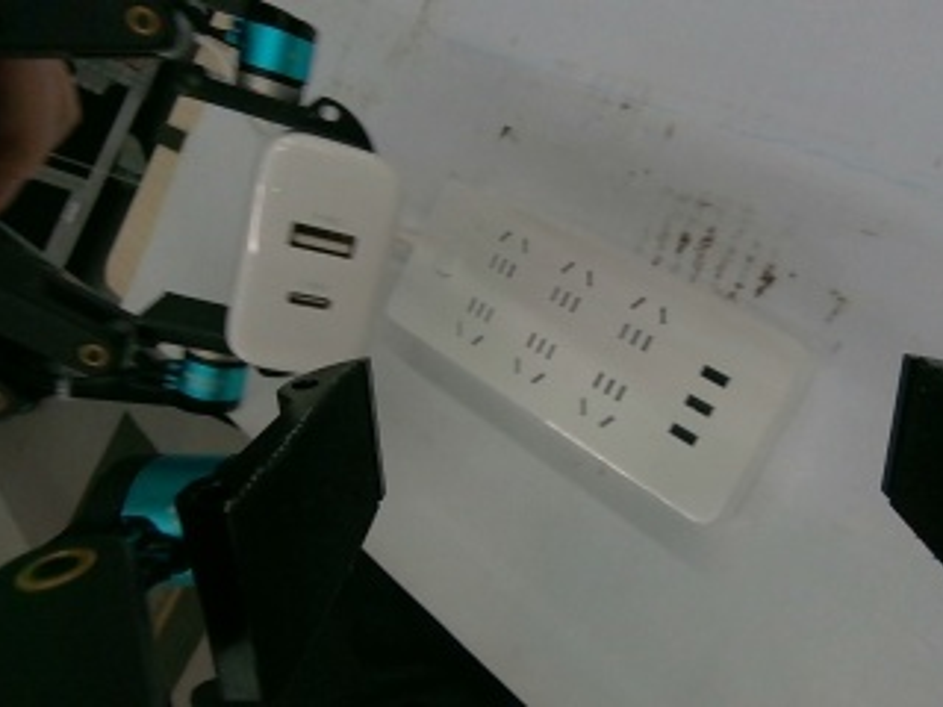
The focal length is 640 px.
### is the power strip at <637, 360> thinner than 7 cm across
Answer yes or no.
no

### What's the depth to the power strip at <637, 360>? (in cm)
~28.2 cm

